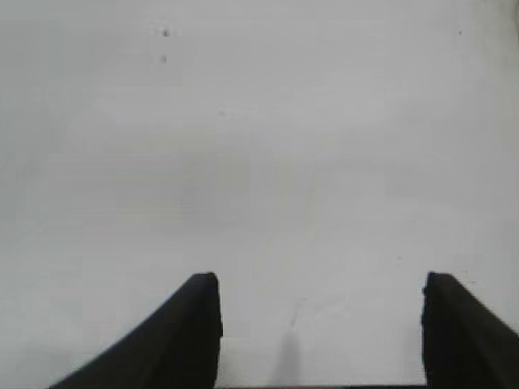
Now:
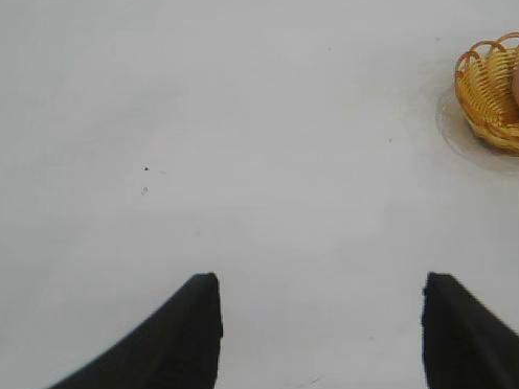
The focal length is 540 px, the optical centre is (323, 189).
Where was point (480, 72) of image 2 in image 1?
out of view
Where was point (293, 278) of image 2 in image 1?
[321, 189]
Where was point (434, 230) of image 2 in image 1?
[487, 153]
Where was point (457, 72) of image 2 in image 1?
out of view
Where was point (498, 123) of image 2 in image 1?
out of view
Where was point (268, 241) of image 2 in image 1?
[297, 141]
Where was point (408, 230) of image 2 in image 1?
[457, 149]
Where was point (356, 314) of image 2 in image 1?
[385, 238]
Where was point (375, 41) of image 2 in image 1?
out of view
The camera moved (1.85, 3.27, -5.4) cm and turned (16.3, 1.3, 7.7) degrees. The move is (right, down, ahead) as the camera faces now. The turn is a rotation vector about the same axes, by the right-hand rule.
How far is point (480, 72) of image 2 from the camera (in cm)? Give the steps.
In image 1: out of view, so can't triangulate
Estimated depth ≈ 46.1 cm
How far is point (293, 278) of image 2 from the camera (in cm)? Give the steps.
In image 1: (321, 189)
Lens distortion: small
Without the rotation = (321, 189) rotated by (-16.3, -1.3, -7.7) degrees = (319, 348)
Disparity in y = 348 − 278 = 70 px
Pixels from centre = 348 − 189 = 159 px
Depth = (focal length × move down − pixels from centre × move ahead) ÷ disparity = (540 × 3.27 − 159 × (-5.4)) ÷ 70 = (1765.8 − (-858.6)) ÷ 70 = 2624.4 ÷ 70 = 37.5 cm
